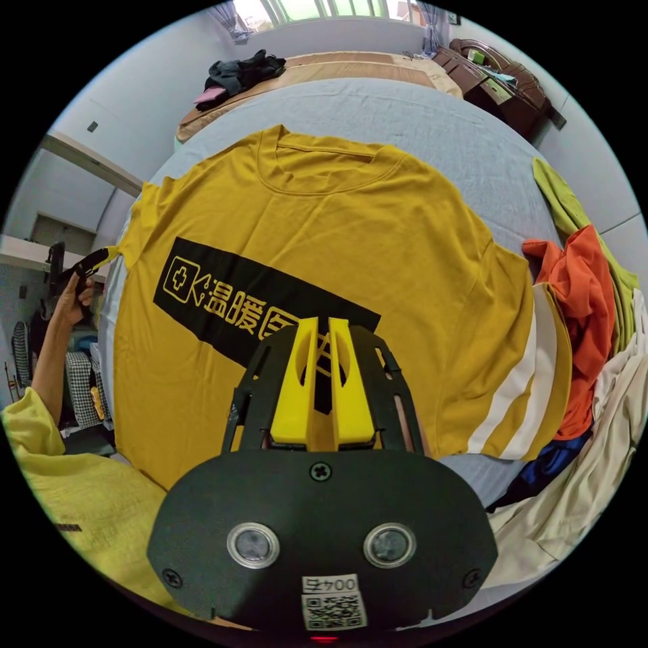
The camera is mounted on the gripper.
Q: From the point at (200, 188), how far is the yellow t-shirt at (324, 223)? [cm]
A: 23.8
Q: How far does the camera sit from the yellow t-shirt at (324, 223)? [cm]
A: 17.8
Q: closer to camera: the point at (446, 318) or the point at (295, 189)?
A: point at (446, 318)
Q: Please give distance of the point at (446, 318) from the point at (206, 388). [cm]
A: 28.0
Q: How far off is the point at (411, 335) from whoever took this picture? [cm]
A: 16.4
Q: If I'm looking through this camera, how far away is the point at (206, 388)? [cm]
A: 20.0
